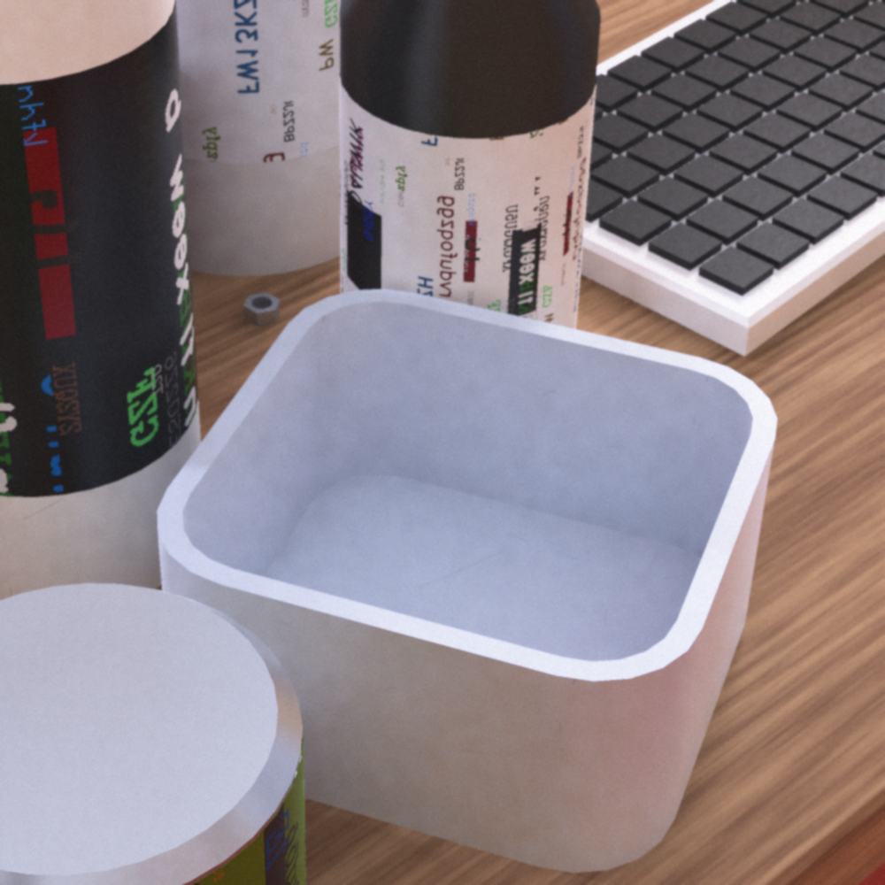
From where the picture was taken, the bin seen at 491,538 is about 546 mm away.
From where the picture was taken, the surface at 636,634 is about 519 mm away.
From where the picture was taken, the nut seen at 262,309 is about 620 mm away.
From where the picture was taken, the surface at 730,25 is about 745 mm away.
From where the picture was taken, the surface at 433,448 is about 554 mm away.
